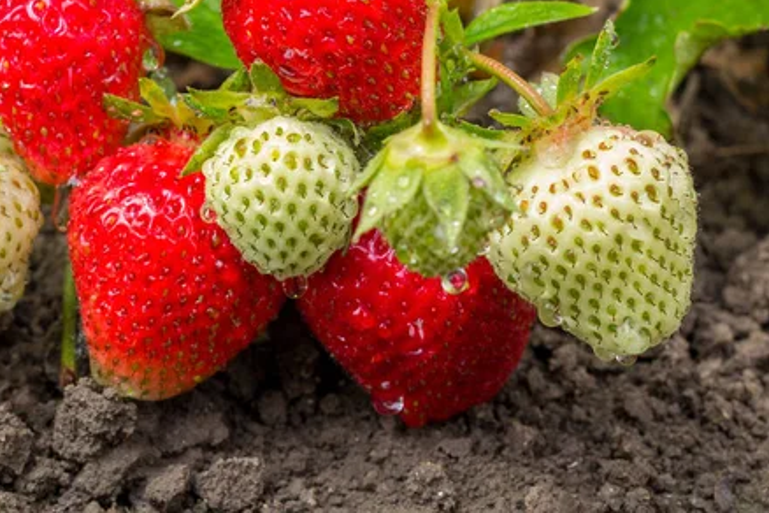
To grasp the unripe strawberry at x=603, y=236, what opening width is needed (inches)? Answer: About 1.2 in.
What's the spatial distance between the unripe strawberry at x=603, y=236 and the cluster of strawberries at x=251, y=169 (inches)? Answer: About 2.1 in.
How much length does the ripe red strawberry at x=160, y=274 have (inches)? Answer: About 1.6 in.
Looking at this photo, what's the depth of the cluster of strawberries (inches)? Answer: About 12.4 in.
